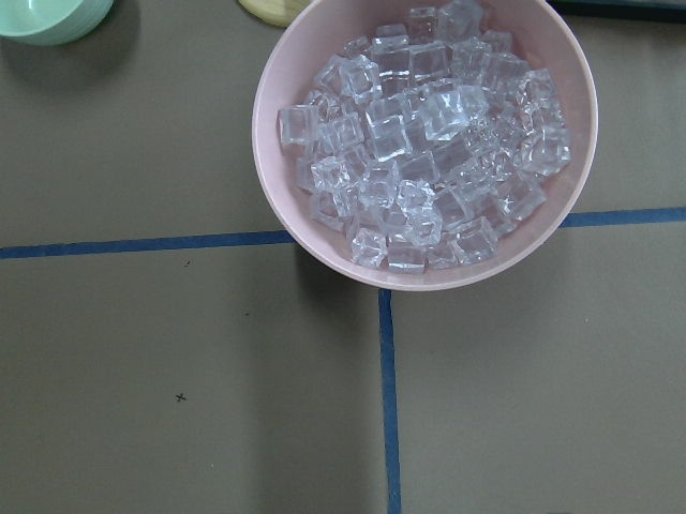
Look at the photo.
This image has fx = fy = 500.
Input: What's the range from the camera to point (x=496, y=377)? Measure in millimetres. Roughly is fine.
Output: 369 millimeters.
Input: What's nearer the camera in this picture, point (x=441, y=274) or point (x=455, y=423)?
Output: Point (x=441, y=274).
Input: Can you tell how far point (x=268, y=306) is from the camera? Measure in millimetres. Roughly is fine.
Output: 395 millimeters.
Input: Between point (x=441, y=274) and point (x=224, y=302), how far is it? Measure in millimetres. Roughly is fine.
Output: 183 millimeters.
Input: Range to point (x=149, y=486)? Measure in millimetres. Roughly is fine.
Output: 395 millimeters.
